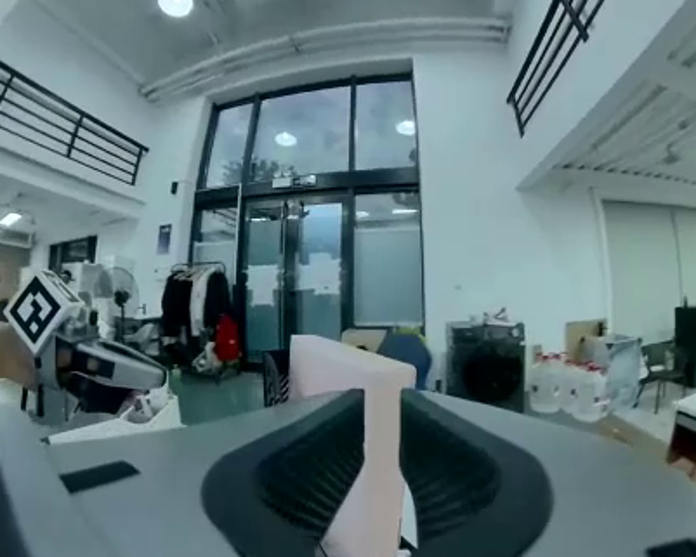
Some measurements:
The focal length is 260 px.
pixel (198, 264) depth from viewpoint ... 350 cm
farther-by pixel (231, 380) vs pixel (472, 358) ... 133 cm
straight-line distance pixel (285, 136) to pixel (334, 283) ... 242 cm
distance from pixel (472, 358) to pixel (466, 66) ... 389 cm
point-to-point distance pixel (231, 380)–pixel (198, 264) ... 163 cm
